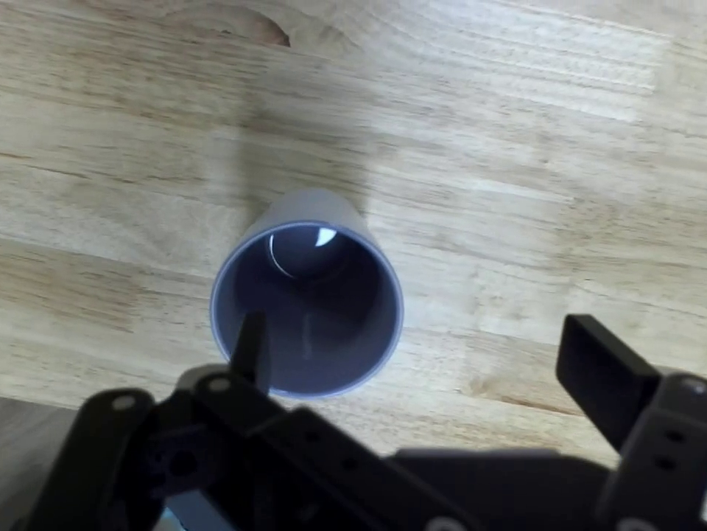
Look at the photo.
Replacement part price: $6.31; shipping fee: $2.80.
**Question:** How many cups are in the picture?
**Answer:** There is one cup.

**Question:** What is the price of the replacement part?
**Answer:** It is $6.31.

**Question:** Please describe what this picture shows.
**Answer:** A greyish-purple cup sits on a light wooden surface, with the black fingers of a gripper at the bottom of the view.

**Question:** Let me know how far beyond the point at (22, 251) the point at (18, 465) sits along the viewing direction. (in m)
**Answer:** Roughly 0.834 m.

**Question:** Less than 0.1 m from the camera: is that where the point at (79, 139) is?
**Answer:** No.

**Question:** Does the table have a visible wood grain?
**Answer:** Yes, the table has a visible wood grain.

